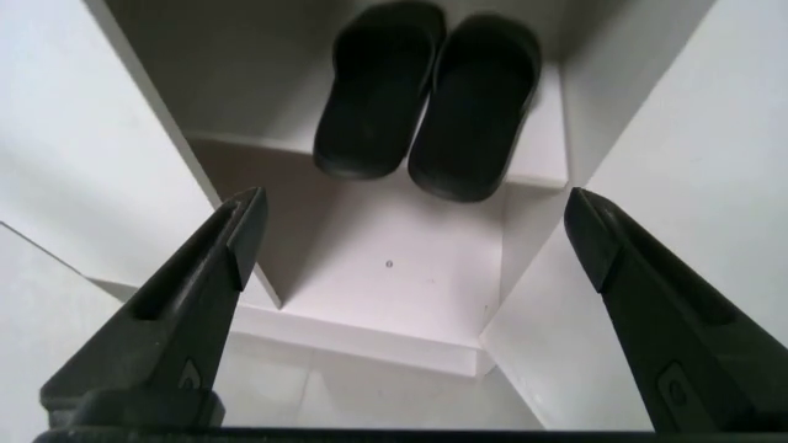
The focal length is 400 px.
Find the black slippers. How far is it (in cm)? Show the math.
Position in the image: (424, 91)
Endpoints: (335, 79), (523, 118)
Apparent span = √((523 - 335)² + (118 - 79)²) = 192 px
True span ≈ 15.0 cm
Distance = focal length · true span / apparent span = 400 · 15.0 / 192 = 31.2 cm
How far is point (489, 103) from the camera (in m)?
0.300
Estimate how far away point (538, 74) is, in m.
0.301
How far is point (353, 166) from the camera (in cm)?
28.8
